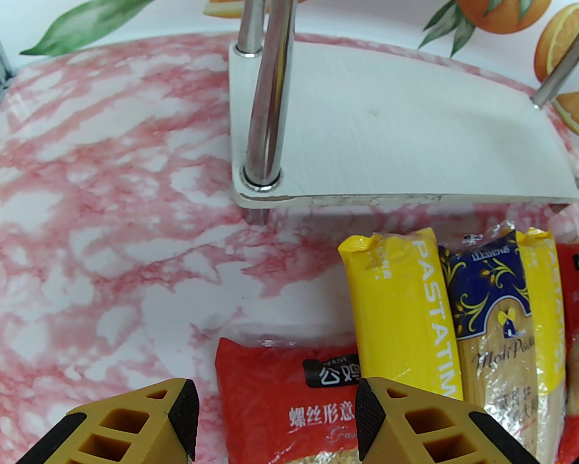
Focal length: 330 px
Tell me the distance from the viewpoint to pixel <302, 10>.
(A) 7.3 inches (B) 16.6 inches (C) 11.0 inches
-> B
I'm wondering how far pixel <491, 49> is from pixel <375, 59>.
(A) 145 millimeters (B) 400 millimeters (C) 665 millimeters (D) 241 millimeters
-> B
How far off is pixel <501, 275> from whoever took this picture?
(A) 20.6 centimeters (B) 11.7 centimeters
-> A
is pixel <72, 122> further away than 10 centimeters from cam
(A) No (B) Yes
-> B
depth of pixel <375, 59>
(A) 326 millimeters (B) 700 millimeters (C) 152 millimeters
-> A
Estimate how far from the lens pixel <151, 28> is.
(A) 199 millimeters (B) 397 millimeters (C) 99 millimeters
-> B
